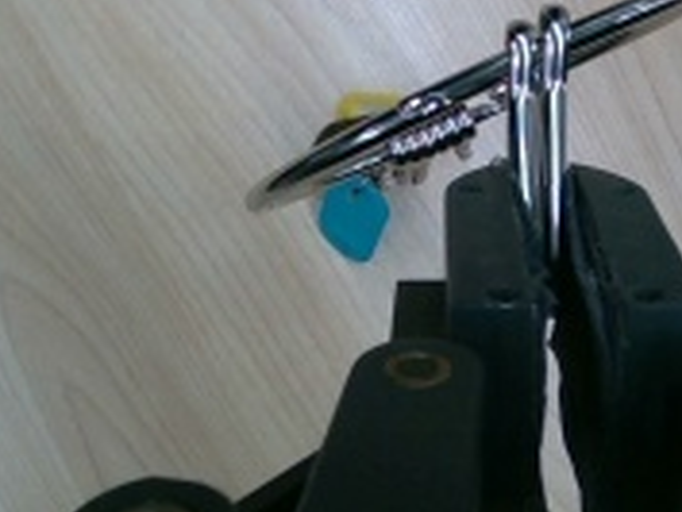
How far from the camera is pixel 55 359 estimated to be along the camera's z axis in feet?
0.91

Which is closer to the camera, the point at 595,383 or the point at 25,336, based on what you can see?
the point at 595,383

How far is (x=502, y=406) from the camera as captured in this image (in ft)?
0.26

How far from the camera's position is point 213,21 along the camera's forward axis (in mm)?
272

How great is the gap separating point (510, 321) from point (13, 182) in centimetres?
22.9

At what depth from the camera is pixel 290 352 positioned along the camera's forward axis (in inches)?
11.00

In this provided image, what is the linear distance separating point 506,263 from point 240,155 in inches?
7.86

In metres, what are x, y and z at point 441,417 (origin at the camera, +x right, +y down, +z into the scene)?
(0.008, 0.013, 0.066)

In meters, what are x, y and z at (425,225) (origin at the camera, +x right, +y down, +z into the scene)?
(0.029, -0.010, 0.278)

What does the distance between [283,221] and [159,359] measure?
58 mm

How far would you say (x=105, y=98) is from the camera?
273mm

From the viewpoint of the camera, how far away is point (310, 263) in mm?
277

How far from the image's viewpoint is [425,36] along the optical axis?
27.3 cm

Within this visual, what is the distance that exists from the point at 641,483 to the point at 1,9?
0.832 ft

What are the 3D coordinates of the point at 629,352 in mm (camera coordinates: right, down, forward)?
(26, 9, 74)

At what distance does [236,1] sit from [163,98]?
3.9 centimetres

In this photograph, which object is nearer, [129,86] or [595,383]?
[595,383]

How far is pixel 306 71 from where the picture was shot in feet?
0.90

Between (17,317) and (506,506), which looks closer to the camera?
(506,506)

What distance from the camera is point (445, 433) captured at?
0.07 metres

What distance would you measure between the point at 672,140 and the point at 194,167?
0.16 metres
